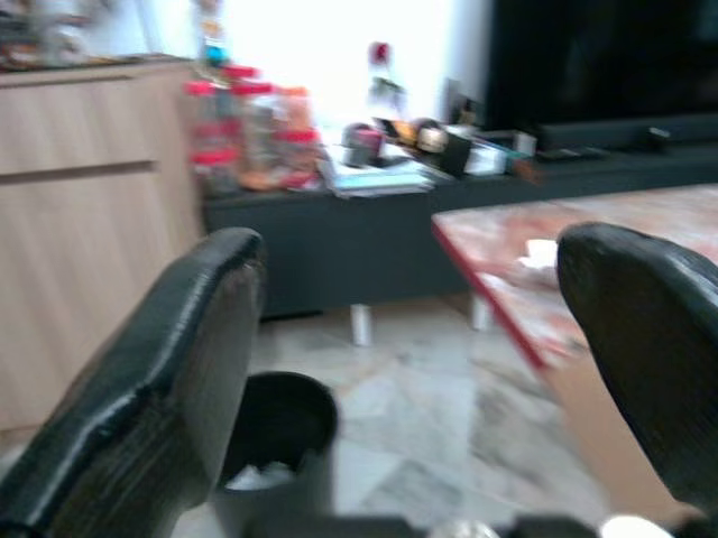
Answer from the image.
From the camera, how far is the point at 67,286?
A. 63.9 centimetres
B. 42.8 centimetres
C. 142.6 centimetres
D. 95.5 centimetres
D

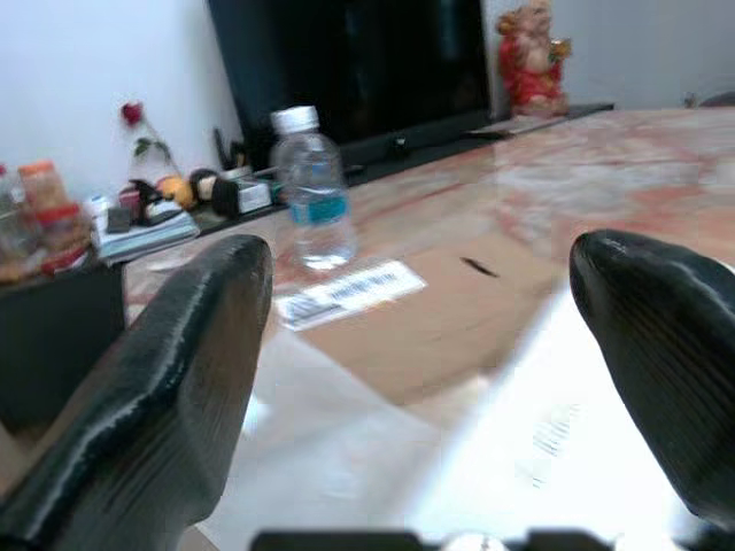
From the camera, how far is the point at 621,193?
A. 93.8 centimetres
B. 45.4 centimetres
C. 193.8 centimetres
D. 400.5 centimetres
B

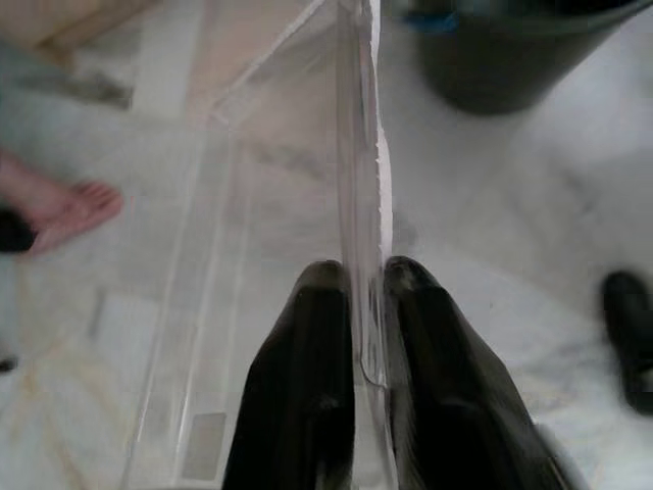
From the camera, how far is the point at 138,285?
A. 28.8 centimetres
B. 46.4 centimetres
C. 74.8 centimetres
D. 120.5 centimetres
C

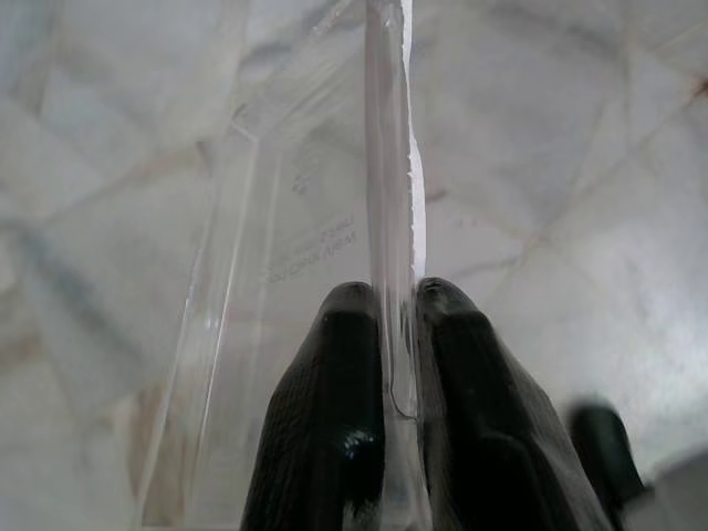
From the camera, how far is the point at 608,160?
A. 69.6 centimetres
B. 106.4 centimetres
A

